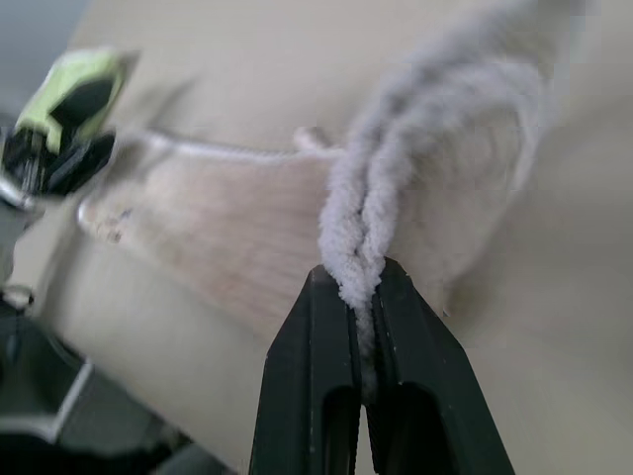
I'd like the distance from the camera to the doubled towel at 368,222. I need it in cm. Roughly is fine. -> 8 centimetres
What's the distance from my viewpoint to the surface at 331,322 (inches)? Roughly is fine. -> 3 inches
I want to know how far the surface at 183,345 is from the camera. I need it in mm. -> 255 millimetres
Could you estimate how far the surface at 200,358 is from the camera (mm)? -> 242 millimetres
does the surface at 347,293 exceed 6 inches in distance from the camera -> No
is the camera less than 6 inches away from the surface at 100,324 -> No
